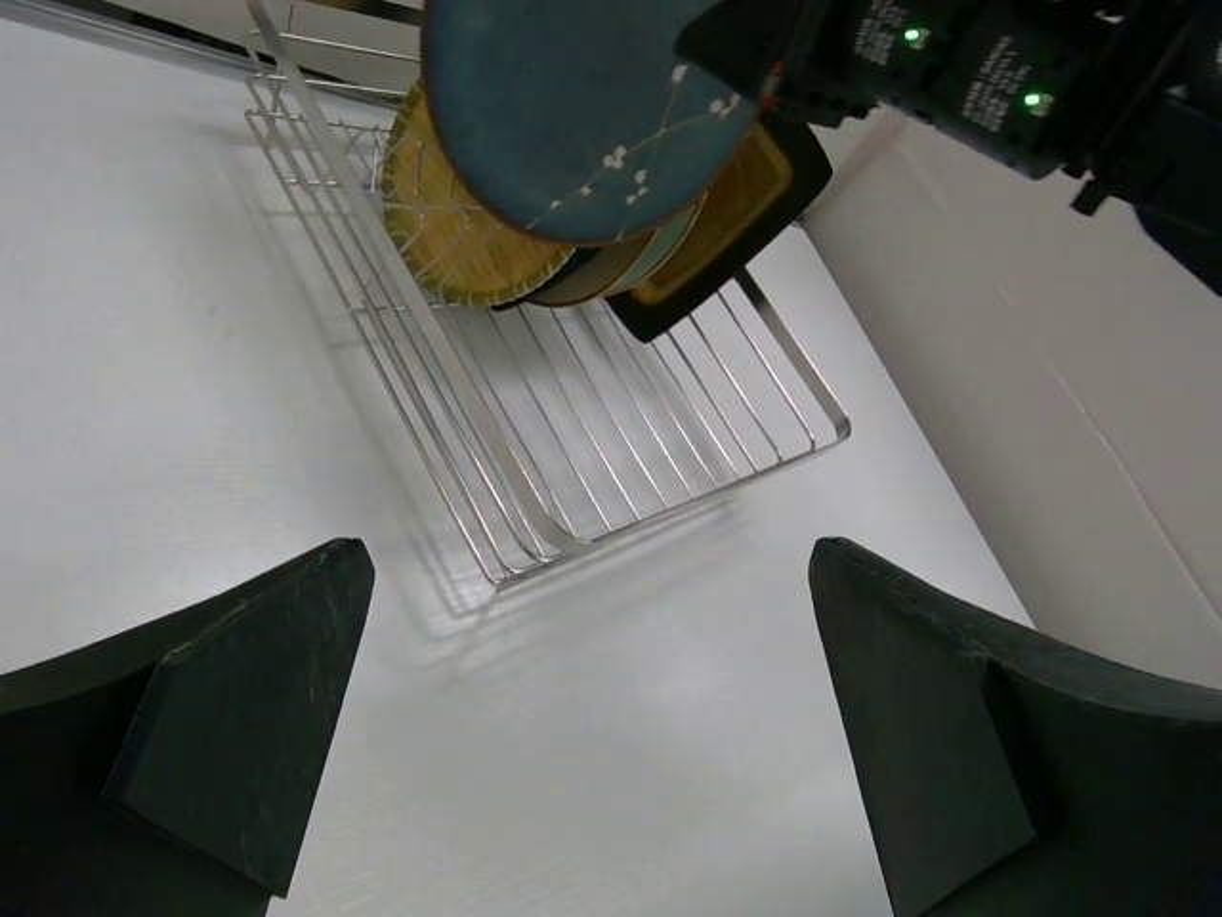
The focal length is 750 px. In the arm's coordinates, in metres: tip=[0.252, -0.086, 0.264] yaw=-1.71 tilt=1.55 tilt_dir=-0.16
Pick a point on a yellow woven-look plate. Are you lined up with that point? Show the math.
Yellow woven-look plate: at (464, 256)
Spot straight below the gripper: (279, 812)
Gap right in the image ≈ 0.020 m
Gap up in the image ≈ 0.337 m
Image right, in the arm's axes = (cos(yaw), sin(yaw)) = (cos(-1.71), sin(-1.71)) = (-0.139, -0.990)
Image up, in the arm's axes = (-sin(yaw), cos(yaw)) = (0.990, -0.139)
Move = gap right × image right + gap up × image up = 0.020 × (-0.139, -0.990) + 0.337 × (0.990, -0.139) = (0.331, -0.067) m
New position = tip + move = (0.252, -0.086) + (0.331, -0.067) = (0.583, -0.153) m
Distance to move = √(0.331² + (-0.067)²) = 0.338 m
Lined up (within 0.02 m)? 0.338 ≥ 0.02, so no
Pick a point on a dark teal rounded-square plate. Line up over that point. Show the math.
Dark teal rounded-square plate: at (575, 125)
Spot straight below the gripper: (279, 812)
Gap right in the image ≈ 0.035 m
Gap up in the image ≈ 0.331 m
Image right, in the arm's axes = (cos(yaw), sin(yaw)) = (cos(-1.71), sin(-1.71)) = (-0.139, -0.990)
Image up, in the arm's axes = (-sin(yaw), cos(yaw)) = (0.990, -0.139)
Move = gap right × image right + gap up × image up = 0.035 × (-0.139, -0.990) + 0.331 × (0.990, -0.139) = (0.323, -0.081) m
New position = tip + move = (0.252, -0.086) + (0.323, -0.081) = (0.575, -0.167) m
Distance to move = √(0.323² + (-0.081)²) = 0.333 m
Lined up before the move (within 0.02 m)? 0.333 ≥ 0.02, so no
